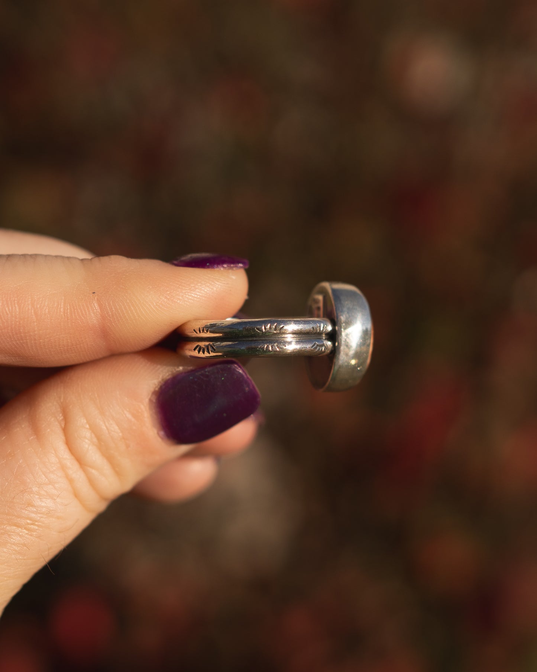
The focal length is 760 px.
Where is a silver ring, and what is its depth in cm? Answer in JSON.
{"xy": [297, 336], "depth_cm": 10.4}
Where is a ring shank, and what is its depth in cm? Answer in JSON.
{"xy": [255, 348], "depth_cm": 10.2}
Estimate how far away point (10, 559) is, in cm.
10.2
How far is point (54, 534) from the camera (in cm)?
10.5
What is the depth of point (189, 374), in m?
0.108
